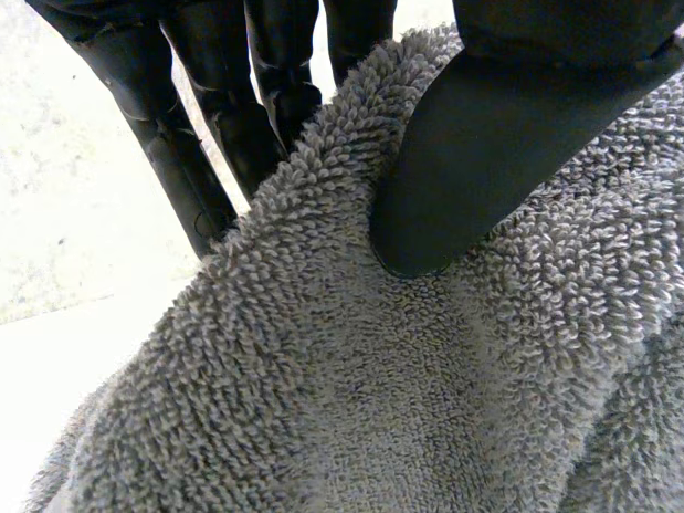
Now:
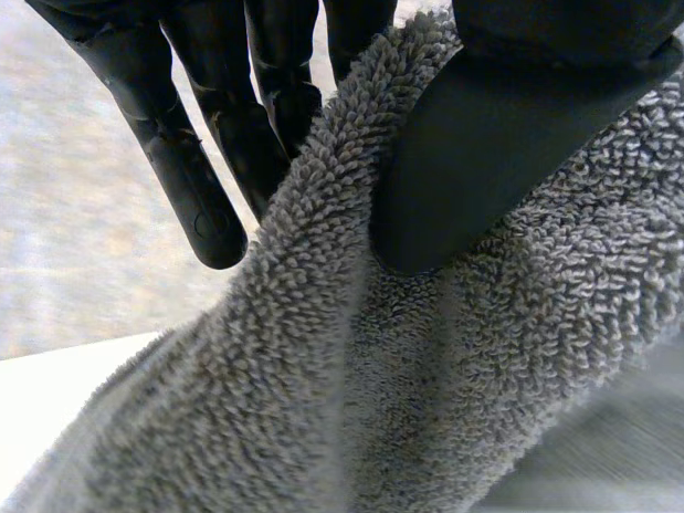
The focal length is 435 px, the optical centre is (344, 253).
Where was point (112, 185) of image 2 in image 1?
out of view
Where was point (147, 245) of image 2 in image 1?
[4, 223]
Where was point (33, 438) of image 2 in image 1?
out of view
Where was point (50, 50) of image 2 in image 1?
out of view
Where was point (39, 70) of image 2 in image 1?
out of view
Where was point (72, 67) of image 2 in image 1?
out of view
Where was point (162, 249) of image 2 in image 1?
[25, 226]
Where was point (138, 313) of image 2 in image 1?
[1, 300]
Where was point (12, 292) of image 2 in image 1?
out of view
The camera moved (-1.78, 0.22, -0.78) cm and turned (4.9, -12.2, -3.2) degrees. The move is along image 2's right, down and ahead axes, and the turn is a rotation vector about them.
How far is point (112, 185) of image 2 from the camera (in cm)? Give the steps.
Same point in image 1: out of view, so can't triangulate
Estimated depth ≈ 65.2 cm
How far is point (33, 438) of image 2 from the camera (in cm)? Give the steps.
Same point in image 1: out of view, so can't triangulate
Estimated depth ≈ 39.8 cm
